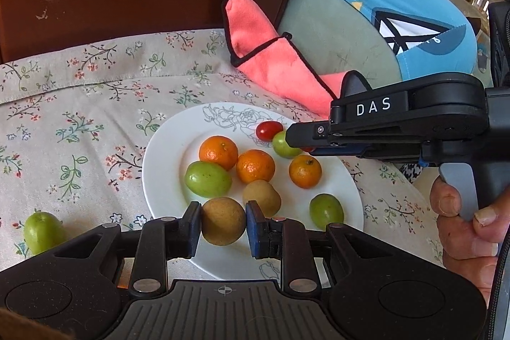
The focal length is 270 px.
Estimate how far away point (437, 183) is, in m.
0.124
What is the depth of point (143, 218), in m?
0.192
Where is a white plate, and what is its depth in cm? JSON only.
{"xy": [168, 146], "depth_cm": 23.3}
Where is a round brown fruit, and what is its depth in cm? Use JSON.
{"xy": [223, 225], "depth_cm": 13.2}
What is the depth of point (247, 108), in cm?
30.5
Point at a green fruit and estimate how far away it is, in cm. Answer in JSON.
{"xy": [41, 232], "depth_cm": 13.3}
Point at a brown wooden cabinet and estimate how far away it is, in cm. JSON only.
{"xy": [136, 0], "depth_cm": 29.2}
